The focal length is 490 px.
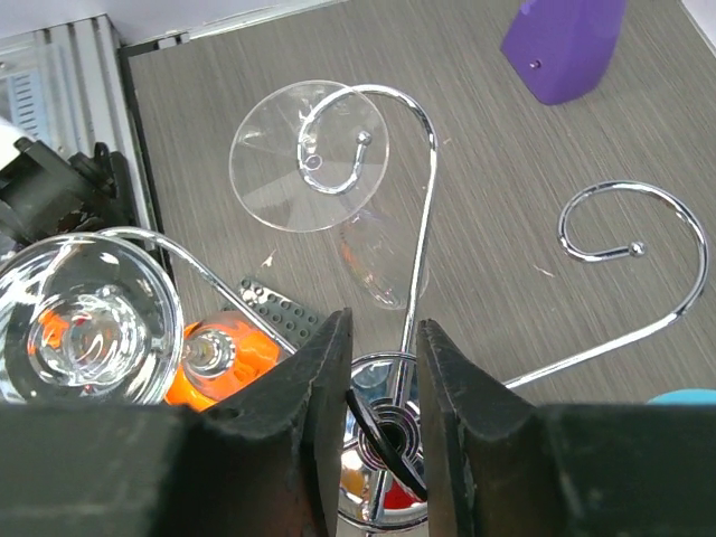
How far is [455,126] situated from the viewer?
22.34 inches

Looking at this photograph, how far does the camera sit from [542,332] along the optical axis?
0.484 metres

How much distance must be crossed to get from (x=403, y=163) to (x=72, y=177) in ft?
1.061

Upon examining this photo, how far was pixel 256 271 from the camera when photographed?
0.526 meters

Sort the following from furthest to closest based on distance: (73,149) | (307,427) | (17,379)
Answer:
1. (73,149)
2. (17,379)
3. (307,427)

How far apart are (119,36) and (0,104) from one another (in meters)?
0.168

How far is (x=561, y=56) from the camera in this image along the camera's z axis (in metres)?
0.511

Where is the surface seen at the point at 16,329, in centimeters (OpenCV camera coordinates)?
(-10.5, 1.9, 15.6)

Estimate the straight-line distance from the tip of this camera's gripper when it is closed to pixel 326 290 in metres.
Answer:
0.366

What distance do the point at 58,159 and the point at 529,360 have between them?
46.0cm

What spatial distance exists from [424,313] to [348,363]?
0.376 m

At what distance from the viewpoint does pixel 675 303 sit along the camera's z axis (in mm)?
485

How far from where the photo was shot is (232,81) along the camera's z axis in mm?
609

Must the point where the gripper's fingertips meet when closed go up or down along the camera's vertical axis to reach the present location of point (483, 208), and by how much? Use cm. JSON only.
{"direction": "up", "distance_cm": 8.4}

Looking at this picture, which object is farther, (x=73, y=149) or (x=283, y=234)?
(x=73, y=149)

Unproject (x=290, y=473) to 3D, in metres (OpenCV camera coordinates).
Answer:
(-0.009, 0.026, 0.063)

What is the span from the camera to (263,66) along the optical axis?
2.012 feet

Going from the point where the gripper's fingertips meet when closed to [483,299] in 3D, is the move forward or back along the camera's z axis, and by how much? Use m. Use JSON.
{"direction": "forward", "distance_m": 0.350}

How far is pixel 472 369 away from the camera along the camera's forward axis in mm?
98

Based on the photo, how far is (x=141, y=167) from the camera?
585mm

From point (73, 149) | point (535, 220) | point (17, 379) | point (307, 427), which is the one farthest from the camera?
point (73, 149)

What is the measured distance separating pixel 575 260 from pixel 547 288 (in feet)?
0.153

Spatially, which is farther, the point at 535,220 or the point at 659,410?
the point at 535,220

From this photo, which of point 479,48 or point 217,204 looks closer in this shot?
point 217,204

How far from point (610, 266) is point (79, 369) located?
19.63 inches

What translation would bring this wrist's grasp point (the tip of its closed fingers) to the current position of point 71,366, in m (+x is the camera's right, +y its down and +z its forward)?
(-0.097, 0.013, 0.007)

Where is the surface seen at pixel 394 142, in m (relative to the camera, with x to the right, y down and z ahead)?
(0.043, -0.147, 0.565)
